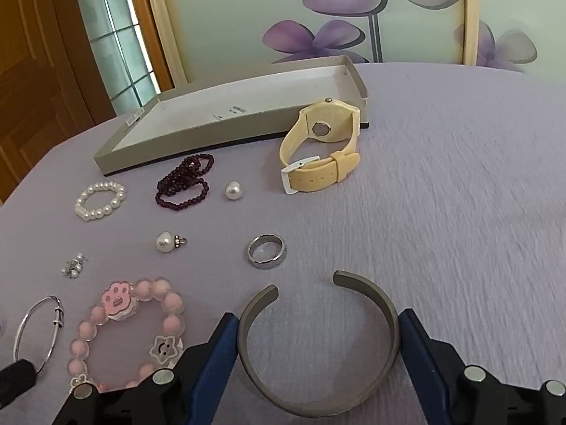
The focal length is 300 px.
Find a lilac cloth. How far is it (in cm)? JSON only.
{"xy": [540, 242], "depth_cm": 14.5}
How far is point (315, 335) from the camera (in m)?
0.13
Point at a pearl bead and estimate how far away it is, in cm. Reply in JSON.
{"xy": [233, 189], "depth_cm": 19.6}
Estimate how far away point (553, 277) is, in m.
0.13
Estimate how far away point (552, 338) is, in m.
0.11
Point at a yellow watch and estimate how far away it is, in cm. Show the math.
Location: (332, 120)
Endpoints: (280, 146), (356, 146)
Apparent size = 356 - 280 = 76 px
Physical size ≈ 5.4 cm
Distance from the camera = focal length · physical size / apparent size = 300 · 5.4 / 76 = 21.3 cm
